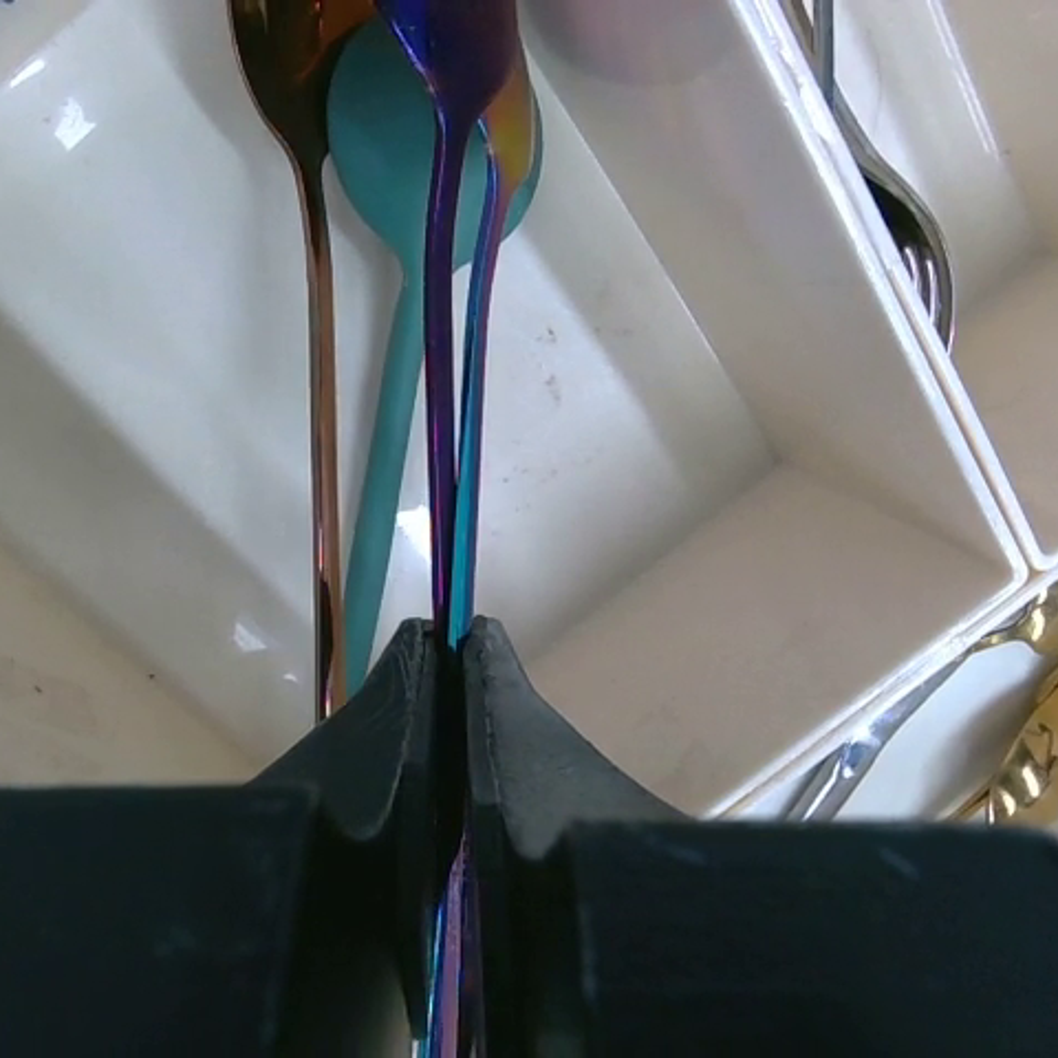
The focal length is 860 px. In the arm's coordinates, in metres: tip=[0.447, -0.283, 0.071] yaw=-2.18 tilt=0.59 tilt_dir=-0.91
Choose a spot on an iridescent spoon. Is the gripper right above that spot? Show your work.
Iridescent spoon: pixel (285, 38)
Spot straight below the gripper: (414, 557)
Error right in the picture ≈ -0.023 m
Error up in the picture ≈ 0.097 m
Picture right, in the arm's axes = (cos(yaw), sin(yaw)) = (cos(-2.18), sin(-2.18)) = (-0.572, -0.820)
Picture up, in the arm's axes = (-sin(yaw), cos(yaw)) = (0.820, -0.572)
Move = error right × picture right + error up × picture up = -0.023 × (-0.572, -0.820) + 0.097 × (0.820, -0.572) = (0.093, -0.037) m
Target = tip + move = (0.447, -0.283) + (0.093, -0.037) = (0.540, -0.320) m
Length of the move = √(0.093² + (-0.037)²) = 0.100 m
Lined up (within 0.02 m)? 0.100 ≥ 0.02, so no
